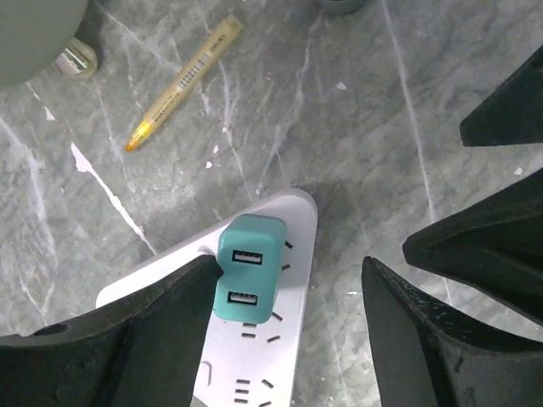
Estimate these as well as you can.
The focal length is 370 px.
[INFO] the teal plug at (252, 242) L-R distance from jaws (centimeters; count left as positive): +2.2
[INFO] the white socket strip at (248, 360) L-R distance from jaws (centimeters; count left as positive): +3.2
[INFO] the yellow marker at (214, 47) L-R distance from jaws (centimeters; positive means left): +5.3
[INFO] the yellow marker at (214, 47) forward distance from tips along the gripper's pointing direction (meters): 0.127
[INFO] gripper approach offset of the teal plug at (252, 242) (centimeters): 0.9
